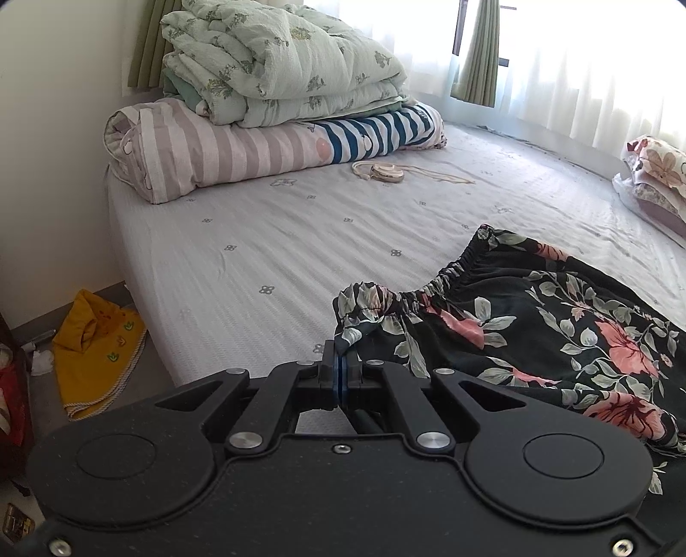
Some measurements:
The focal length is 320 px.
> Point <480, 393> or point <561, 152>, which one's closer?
point <480, 393>
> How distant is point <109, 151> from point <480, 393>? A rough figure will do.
731 millimeters
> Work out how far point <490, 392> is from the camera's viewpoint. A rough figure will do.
79 millimeters
